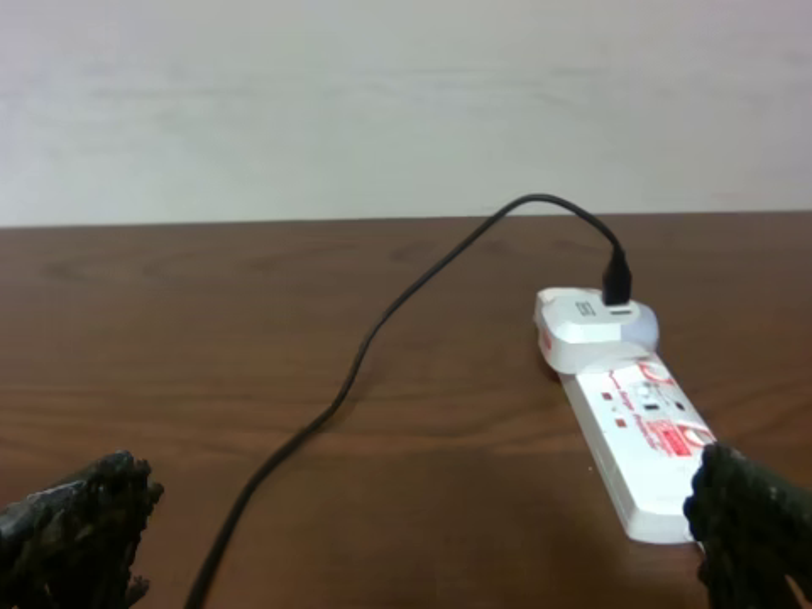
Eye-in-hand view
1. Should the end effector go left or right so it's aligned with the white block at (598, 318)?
Right
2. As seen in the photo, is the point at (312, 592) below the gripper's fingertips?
Yes
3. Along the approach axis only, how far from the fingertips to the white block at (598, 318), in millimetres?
233 mm
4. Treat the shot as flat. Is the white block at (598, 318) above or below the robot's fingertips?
Above
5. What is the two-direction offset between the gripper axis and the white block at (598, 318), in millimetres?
Right by 116 mm, then down by 79 mm
